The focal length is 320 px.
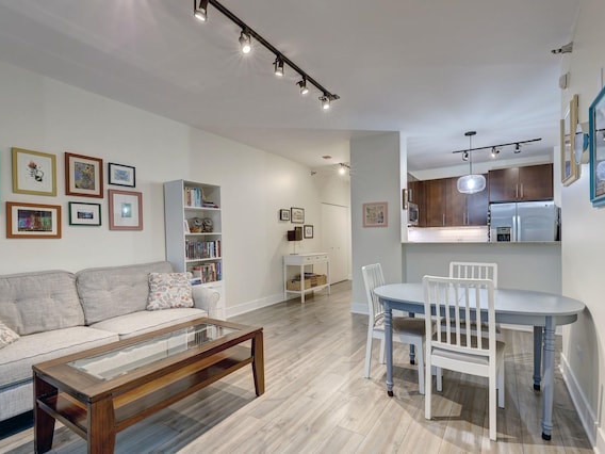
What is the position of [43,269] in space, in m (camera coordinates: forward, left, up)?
(2.68, 2.26, -0.37)

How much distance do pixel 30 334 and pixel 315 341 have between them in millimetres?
2581

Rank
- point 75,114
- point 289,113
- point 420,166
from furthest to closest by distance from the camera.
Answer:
point 420,166 > point 289,113 > point 75,114

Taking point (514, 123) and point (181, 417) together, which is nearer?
point (181, 417)

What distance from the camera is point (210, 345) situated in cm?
213

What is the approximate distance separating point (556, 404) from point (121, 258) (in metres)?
3.92

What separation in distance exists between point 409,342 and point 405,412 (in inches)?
18.6

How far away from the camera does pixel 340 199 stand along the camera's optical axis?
7.90 metres

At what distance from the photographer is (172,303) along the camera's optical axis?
3.14 metres

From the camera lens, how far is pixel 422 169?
22.9 feet

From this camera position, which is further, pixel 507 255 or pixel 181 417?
pixel 507 255

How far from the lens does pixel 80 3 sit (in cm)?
185

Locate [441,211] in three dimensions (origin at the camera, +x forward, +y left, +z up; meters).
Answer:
(6.45, -2.75, 0.31)

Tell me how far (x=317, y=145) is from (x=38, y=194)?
355 cm

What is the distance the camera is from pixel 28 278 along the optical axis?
2459 mm

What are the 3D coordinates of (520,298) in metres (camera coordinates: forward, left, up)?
(2.34, -1.55, -0.51)

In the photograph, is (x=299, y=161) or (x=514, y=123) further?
(x=299, y=161)

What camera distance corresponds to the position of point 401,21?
212 cm

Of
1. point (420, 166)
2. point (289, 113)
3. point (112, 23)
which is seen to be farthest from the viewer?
point (420, 166)

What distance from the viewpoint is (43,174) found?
2721mm

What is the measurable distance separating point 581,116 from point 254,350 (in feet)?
8.91

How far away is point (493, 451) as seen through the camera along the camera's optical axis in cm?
180

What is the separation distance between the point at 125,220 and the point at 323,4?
277 cm
